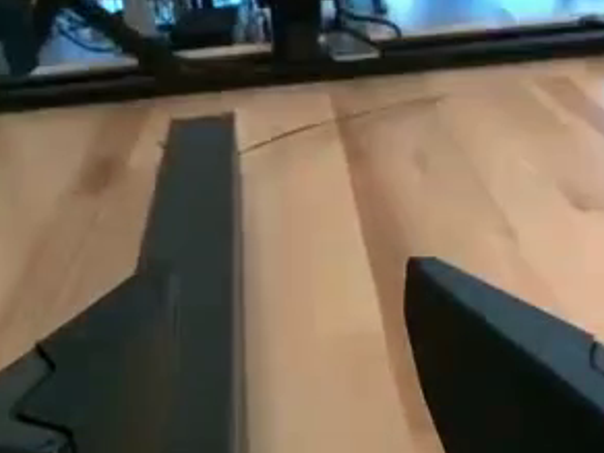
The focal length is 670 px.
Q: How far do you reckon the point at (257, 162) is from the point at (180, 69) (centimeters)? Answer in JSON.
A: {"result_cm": 22.0}
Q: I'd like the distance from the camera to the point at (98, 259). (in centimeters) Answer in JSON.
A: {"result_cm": 46.6}
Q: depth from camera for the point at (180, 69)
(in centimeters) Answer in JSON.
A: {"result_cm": 74.6}
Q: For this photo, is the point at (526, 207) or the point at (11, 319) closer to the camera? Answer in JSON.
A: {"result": "point at (11, 319)"}
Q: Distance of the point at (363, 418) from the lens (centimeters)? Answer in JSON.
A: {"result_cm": 32.0}
